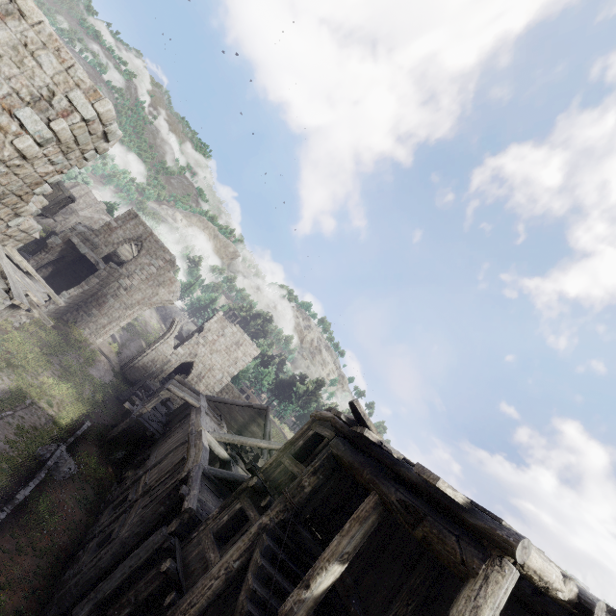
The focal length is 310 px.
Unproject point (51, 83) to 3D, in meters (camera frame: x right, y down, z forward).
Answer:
(-6.17, -5.40, 7.41)

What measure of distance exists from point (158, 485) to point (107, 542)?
2.22 meters

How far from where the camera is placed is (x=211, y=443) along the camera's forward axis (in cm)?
1586

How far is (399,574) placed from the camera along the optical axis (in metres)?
6.72

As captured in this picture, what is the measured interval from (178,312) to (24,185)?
71955 mm

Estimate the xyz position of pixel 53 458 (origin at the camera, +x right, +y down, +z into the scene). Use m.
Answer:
(-11.33, 6.70, 13.70)

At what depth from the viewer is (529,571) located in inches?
163

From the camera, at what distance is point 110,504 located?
1423 centimetres

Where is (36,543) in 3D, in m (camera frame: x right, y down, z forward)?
(-9.64, 8.34, 10.92)

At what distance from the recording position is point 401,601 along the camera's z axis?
242 inches

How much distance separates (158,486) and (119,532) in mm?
1858

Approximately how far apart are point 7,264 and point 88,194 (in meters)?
68.0

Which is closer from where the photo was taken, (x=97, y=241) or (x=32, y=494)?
(x=32, y=494)

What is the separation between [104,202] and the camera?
69.6m

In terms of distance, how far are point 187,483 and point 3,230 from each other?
10.3 m

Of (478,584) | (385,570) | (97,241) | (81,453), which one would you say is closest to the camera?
(478,584)

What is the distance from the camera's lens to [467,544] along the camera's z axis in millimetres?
4398

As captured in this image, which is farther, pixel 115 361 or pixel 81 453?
pixel 115 361

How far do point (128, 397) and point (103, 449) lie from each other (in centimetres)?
689

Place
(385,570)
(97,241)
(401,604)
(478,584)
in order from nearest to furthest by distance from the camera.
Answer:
(478,584), (401,604), (385,570), (97,241)

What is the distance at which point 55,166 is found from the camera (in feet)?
28.6

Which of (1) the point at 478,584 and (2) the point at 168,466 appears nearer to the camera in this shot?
(1) the point at 478,584

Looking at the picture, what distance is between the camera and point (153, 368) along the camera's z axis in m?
29.9
